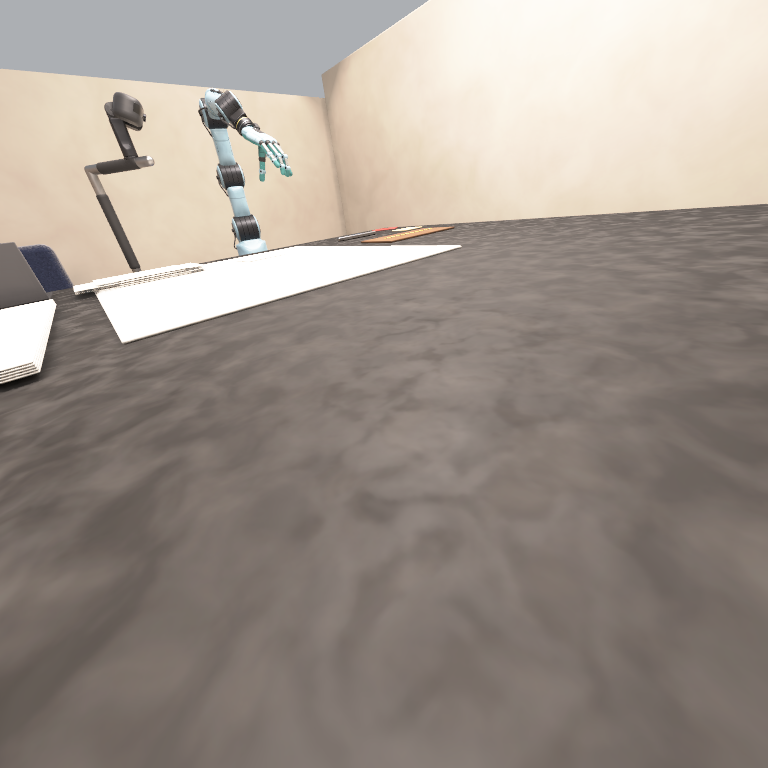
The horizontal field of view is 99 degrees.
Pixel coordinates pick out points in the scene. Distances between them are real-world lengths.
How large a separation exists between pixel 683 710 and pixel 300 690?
105 millimetres

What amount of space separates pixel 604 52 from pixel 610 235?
1385 mm

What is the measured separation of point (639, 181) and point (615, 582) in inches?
80.88

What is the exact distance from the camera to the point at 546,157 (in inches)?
68.71

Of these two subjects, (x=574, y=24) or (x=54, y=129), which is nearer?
(x=574, y=24)

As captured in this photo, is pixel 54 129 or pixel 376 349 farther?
pixel 54 129

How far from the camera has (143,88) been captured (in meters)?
2.013

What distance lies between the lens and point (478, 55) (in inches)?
70.37

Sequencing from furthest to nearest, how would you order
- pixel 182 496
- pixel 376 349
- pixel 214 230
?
1. pixel 214 230
2. pixel 376 349
3. pixel 182 496

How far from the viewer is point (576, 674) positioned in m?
0.094

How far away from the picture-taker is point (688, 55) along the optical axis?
1268mm

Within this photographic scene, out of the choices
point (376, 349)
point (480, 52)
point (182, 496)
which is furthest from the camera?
point (480, 52)

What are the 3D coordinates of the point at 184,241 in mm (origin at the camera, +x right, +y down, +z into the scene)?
(-1458, -1041, 2375)

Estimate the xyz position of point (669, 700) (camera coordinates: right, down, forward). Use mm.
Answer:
(77, 85, 87)

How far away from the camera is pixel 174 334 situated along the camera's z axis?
0.461 metres

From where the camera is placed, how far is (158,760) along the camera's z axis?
0.292 feet

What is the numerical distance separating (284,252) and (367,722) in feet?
4.567

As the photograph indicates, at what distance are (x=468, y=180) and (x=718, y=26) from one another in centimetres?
114.0

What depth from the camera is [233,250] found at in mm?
2605

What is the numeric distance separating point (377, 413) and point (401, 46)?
2.865 meters

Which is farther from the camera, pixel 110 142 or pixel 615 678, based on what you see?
pixel 110 142

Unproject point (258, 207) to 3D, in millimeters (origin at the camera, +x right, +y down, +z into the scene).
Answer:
(-1018, -1431, 2636)

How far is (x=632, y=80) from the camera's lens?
1.403 metres
